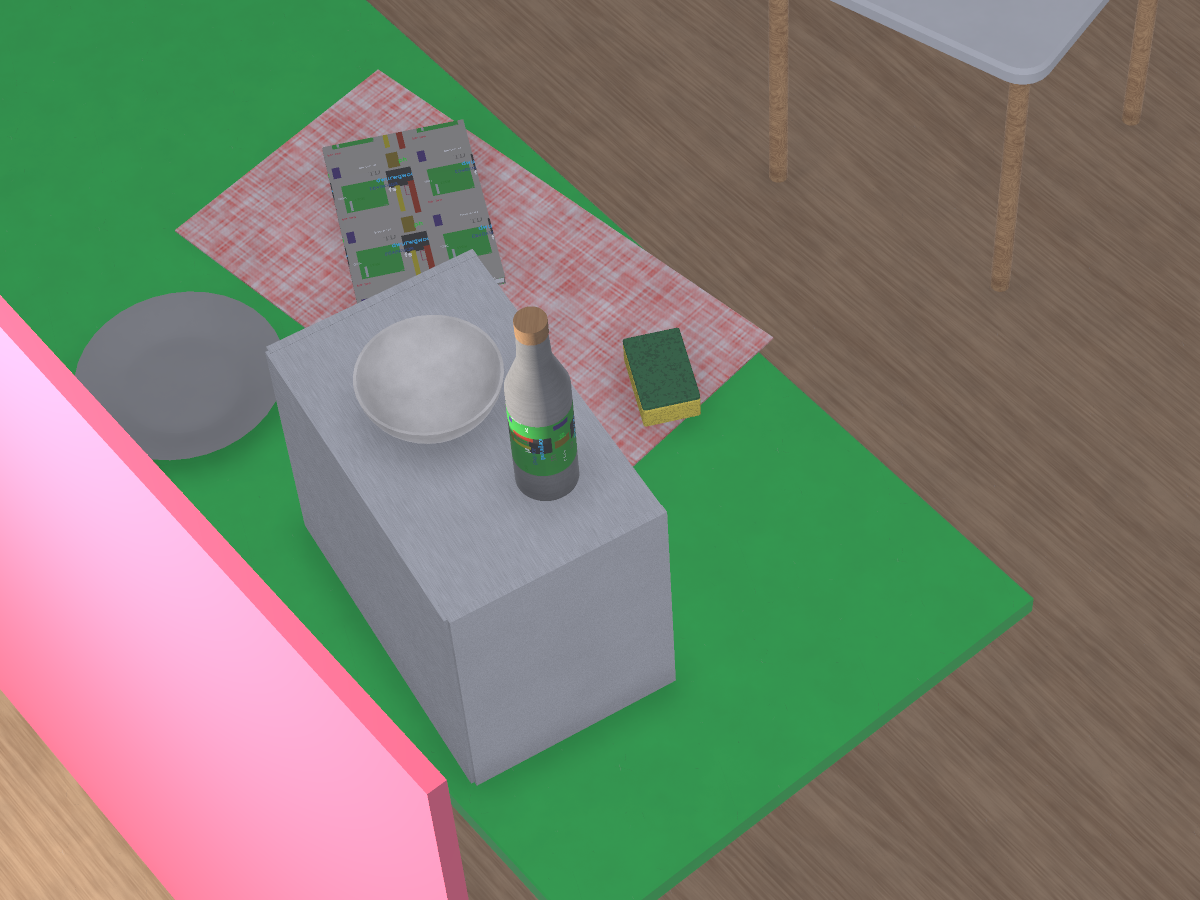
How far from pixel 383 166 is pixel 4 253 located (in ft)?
1.434

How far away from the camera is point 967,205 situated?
14.079 feet

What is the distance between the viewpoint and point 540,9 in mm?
4566

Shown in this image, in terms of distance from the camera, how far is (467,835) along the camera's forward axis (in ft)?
12.206

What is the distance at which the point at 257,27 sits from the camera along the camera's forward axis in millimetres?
3482

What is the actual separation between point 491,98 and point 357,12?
38.61 inches

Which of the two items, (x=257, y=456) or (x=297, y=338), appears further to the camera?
(x=257, y=456)

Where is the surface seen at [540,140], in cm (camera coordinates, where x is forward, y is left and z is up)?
(440.6, 9.0, 46.6)

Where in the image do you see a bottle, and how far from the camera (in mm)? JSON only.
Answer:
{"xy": [540, 412], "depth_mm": 2585}

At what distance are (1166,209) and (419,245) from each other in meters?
1.449

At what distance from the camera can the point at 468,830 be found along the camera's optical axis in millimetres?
3724

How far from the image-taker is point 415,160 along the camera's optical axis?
332.8cm

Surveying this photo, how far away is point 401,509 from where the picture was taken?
269.8 cm

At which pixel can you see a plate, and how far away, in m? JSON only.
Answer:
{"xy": [182, 372], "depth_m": 3.177}

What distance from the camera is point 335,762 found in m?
2.530

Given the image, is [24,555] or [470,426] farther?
[24,555]

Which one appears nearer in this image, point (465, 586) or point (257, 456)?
point (465, 586)

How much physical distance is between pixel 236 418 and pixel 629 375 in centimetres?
42.3

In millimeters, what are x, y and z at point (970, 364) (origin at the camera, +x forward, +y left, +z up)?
(4120, -522, 120)
